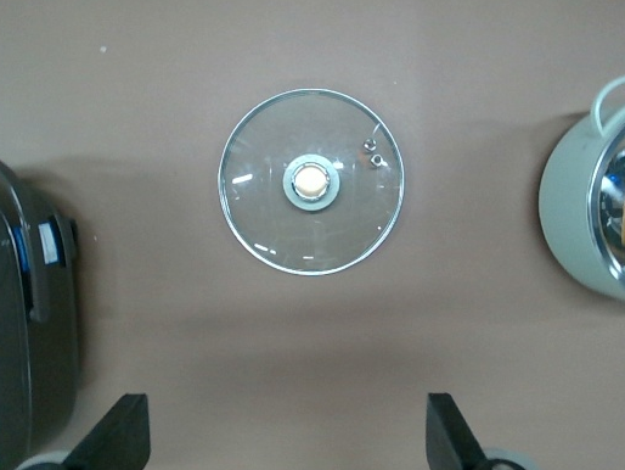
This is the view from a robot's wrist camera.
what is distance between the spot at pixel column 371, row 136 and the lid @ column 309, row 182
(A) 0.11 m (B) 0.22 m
A
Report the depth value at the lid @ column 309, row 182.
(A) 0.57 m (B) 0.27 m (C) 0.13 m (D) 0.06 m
A
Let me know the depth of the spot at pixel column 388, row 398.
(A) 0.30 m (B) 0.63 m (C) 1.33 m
B
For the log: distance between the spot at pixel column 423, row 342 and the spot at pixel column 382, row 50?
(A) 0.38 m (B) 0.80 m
A
